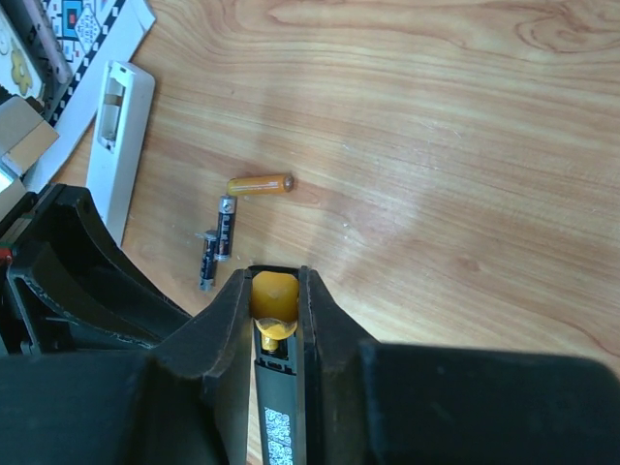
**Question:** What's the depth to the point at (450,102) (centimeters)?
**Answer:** 18.7 cm.

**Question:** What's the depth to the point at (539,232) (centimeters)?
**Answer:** 17.8 cm.

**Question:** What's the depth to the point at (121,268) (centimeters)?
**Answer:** 23.1 cm.

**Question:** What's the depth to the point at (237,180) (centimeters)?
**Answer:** 24.9 cm.

